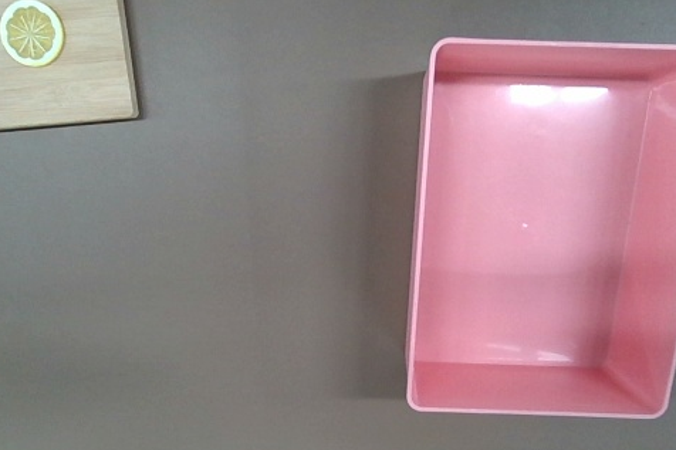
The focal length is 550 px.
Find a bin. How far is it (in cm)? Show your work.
Pixel: (671, 233)
Endpoints: (557, 415), (581, 44)
Size in pixels = √((581 - 557)² + (415 - 44)²) = 372 px
True size ≈ 32.6 cm
Depth = focal length × true size / size in pixels = 550 × 32.6 / 372 = 48.2 cm
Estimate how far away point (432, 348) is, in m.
0.598
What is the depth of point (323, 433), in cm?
62.7
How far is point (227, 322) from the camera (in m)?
0.597
